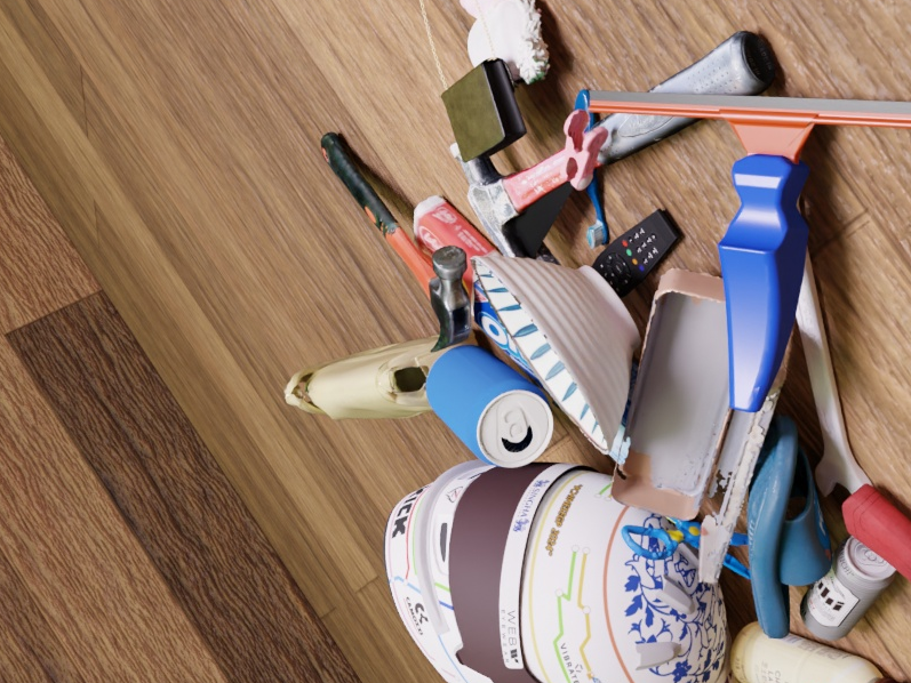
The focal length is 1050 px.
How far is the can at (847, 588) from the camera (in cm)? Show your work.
Edges: (875, 552), (812, 635)
Actual size: about 7.7 cm
Size in the image = sqrt((875 - 812)^2 + (635 - 552)^2) = 104 px
Distance from the camera = focal length * actual size / size in the image = 1050 * 7.7 / 104 = 77.7 cm
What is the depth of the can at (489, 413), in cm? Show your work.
Edges: (440, 353), (541, 454)
Actual size: about 12.9 cm
Size in the image = sqrt((541 - 440)^2 + (454 - 353)^2) = 143 px
Distance from the camera = focal length * actual size / size in the image = 1050 * 12.9 / 143 = 94.7 cm
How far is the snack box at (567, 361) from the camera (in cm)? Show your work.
Edges: (473, 258), (625, 417)
Actual size: about 19.1 cm
Size in the image = sqrt((625 - 473)^2 + (417 - 258)^2) = 220 px
Distance from the camera = focal length * actual size / size in the image = 1050 * 19.1 / 220 = 91.2 cm
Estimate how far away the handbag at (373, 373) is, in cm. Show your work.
Edges: (284, 387), (443, 355)
Actual size: about 17.2 cm
Size in the image = sqrt((443 - 284)^2 + (387 - 355)^2) = 162 px
Distance from the camera = focal length * actual size / size in the image = 1050 * 17.2 / 162 = 111.5 cm
